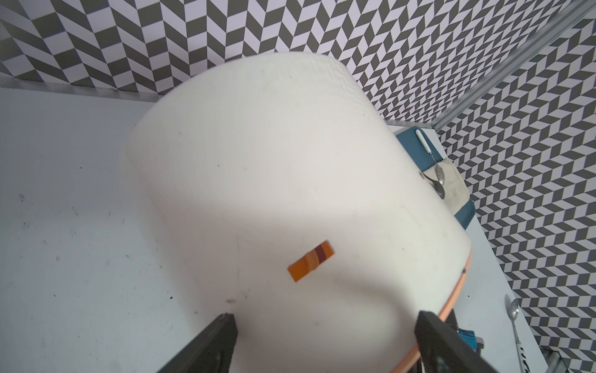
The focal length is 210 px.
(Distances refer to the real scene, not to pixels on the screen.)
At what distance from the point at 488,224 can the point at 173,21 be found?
90.5 centimetres

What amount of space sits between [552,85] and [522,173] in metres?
0.211

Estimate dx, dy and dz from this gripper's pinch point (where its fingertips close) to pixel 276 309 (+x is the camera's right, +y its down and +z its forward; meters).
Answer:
(-0.015, -0.002, -0.001)

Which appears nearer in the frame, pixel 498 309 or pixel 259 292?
pixel 259 292

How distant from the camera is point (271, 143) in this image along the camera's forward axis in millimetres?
115

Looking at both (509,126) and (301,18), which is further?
(509,126)

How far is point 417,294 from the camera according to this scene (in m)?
0.105

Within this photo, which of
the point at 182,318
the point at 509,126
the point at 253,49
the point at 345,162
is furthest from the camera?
the point at 509,126

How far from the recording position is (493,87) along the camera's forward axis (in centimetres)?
60.7

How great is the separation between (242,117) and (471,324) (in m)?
0.619

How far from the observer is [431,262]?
118 mm

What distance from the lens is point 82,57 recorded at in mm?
282

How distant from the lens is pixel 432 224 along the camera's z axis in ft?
0.438

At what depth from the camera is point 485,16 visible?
1.382ft

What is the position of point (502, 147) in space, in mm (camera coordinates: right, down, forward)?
(567, -134, 613)

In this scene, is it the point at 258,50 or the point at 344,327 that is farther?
the point at 258,50

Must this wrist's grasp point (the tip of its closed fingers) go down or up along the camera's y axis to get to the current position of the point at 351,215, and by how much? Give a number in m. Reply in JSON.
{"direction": "up", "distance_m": 0.040}

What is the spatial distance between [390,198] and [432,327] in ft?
0.214

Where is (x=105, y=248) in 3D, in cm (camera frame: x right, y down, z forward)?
(-24.4, 5.9, 24.8)

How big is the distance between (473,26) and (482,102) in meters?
0.286

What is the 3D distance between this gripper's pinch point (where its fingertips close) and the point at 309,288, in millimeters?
11

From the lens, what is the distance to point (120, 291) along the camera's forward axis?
24.0 cm

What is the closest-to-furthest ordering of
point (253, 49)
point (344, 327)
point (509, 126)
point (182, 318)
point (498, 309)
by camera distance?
point (344, 327) < point (182, 318) < point (253, 49) < point (498, 309) < point (509, 126)

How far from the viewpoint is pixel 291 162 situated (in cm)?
11.4

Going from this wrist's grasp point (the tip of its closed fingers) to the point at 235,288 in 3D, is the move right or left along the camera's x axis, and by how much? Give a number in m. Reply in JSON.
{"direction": "left", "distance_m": 0.036}

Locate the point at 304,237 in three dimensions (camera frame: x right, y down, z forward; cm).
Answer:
(-0.2, 1.9, 10.3)

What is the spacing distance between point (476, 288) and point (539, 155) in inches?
14.83
